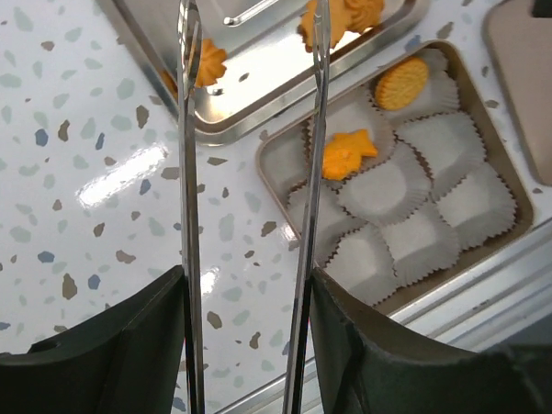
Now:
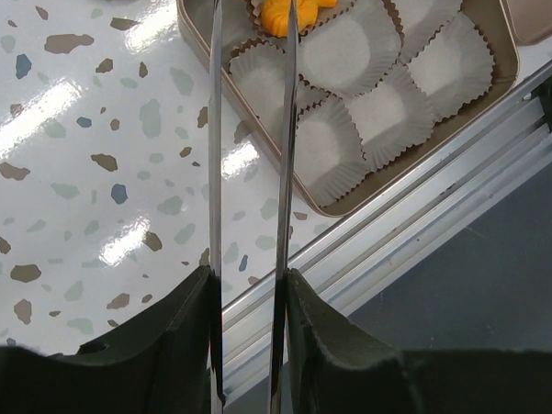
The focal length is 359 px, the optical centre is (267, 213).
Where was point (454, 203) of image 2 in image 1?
[486, 318]
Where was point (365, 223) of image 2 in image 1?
hidden
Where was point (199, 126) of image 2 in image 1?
[262, 235]
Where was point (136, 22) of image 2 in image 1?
[225, 160]
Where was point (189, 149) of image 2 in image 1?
[252, 252]
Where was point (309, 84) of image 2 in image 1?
[351, 215]
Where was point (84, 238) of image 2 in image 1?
hidden
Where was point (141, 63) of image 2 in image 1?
[225, 188]
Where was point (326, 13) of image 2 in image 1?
[367, 163]
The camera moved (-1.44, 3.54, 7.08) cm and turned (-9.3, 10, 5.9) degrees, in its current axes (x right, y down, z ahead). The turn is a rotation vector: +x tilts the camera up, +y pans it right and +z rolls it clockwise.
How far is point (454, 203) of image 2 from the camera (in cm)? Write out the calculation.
Same point in image 1: (486, 318)
Lens distortion: small
With the camera's turn undone = (486, 318) rotated by (9.3, -10, -5.9) degrees = (409, 234)
Parallax in x = 409 − 454 = -45 px
Pixels from centre = 409 − 267 = 142 px
Depth = (focal length × move right − pixels from centre × move ahead) ÷ parallax = (359 × (-1.44) − 142 × 7.08) ÷ (-45) = (-516.96 − 1005.36) ÷ (-45) = -1522.32 ÷ (-45) = 33.8 cm
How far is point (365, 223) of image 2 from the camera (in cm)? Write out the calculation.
Same point in image 1: hidden, so can't triangulate
Depth ≈ 33.2 cm
